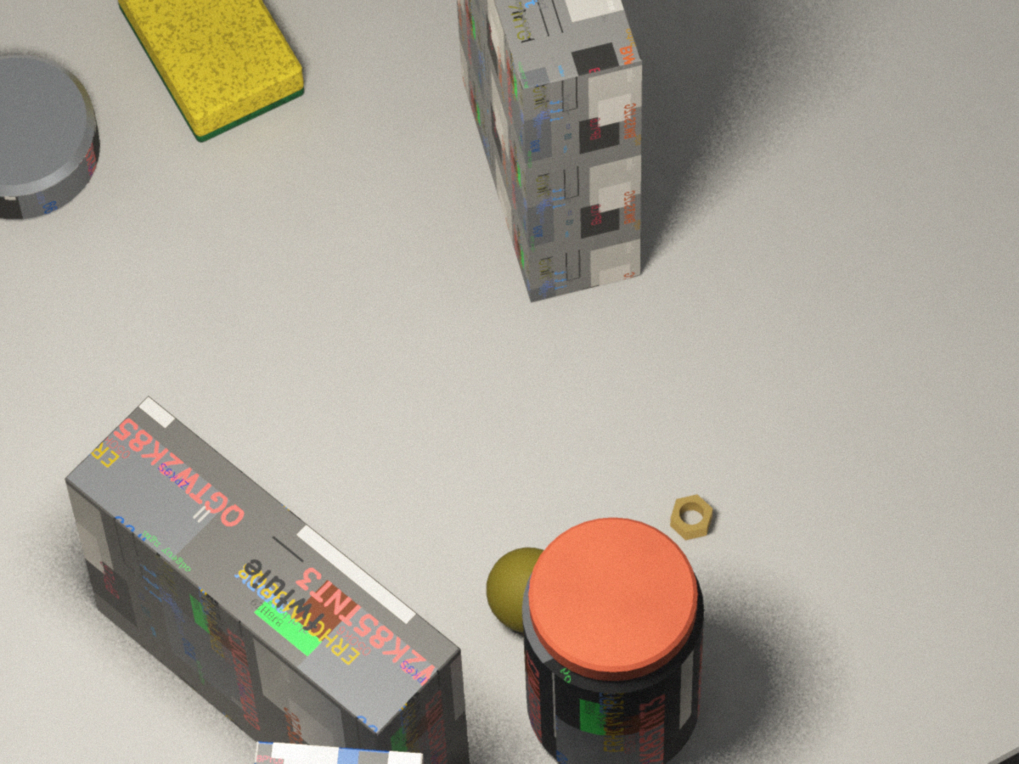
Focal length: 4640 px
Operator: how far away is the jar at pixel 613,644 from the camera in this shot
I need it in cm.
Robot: 218 centimeters.
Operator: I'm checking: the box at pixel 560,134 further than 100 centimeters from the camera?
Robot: Yes.
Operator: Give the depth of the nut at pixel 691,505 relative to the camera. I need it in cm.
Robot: 236 centimeters.
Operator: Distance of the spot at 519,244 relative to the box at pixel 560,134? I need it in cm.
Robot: 14 centimeters.
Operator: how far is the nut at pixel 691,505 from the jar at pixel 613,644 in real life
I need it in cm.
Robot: 19 centimeters.
